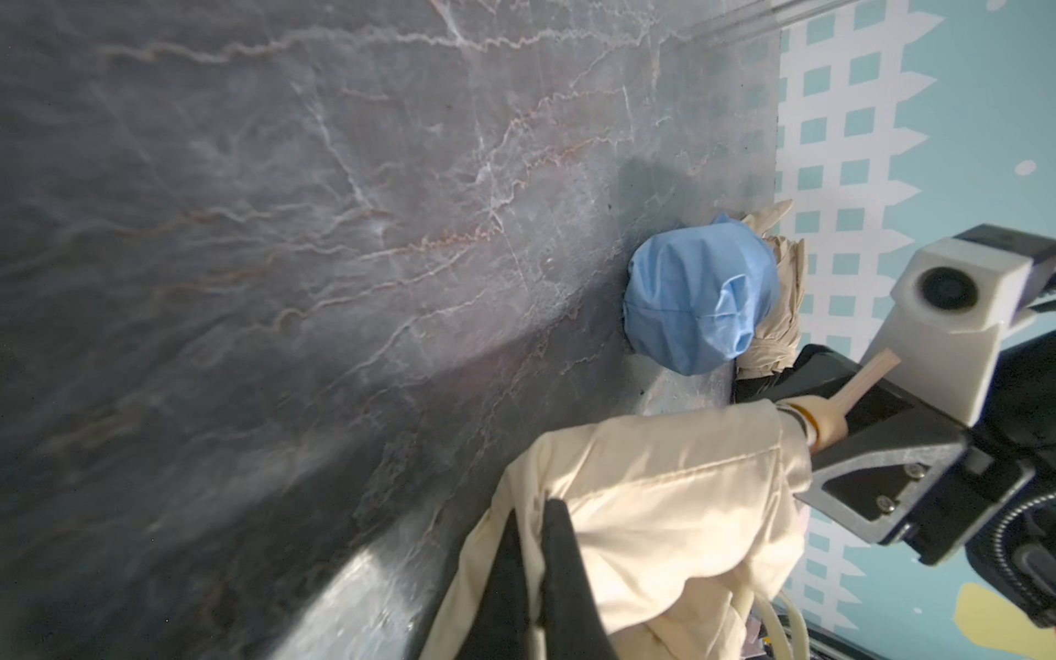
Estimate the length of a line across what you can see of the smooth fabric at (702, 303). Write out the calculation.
True size ≈ 6.0 cm
Edges: (680, 229), (721, 364)
Apparent size = √((721 − 680)² + (364 − 229)²) = 141 px
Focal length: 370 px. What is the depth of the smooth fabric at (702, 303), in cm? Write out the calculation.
Distance = focal length × true size ÷ apparent size = 370 × 6.0 ÷ 141 = 15.7 cm
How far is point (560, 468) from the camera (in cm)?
10.1
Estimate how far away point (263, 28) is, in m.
0.064
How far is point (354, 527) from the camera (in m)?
0.084
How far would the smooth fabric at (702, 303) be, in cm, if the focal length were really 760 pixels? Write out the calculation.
Distance = focal length × true size ÷ apparent size = 760 × 6.0 ÷ 141 = 32.3 cm
